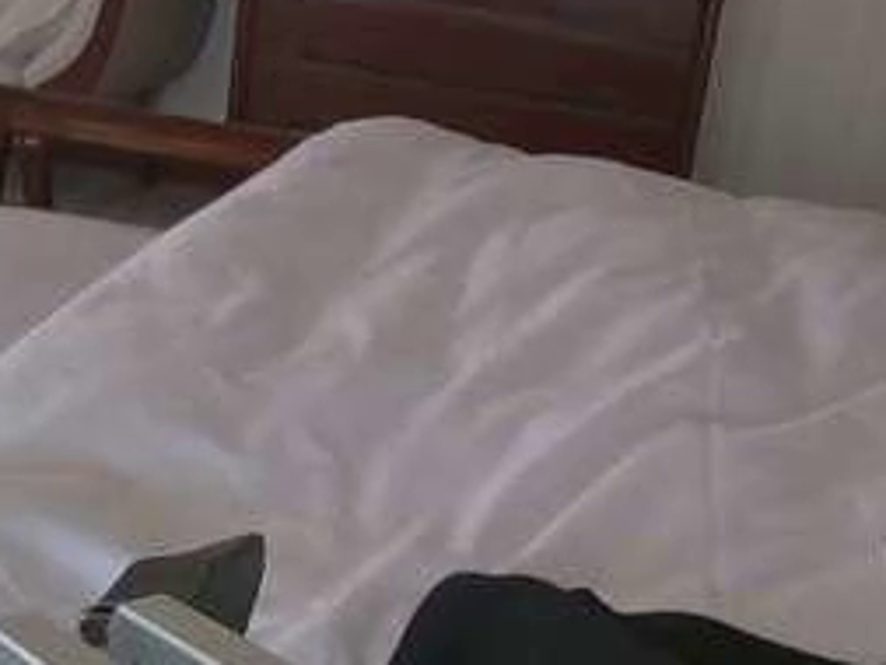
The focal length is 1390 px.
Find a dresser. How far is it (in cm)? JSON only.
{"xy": [506, 26], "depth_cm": 324.4}
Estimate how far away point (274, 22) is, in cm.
328.6
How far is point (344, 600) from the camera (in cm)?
66.3
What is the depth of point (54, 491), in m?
0.69
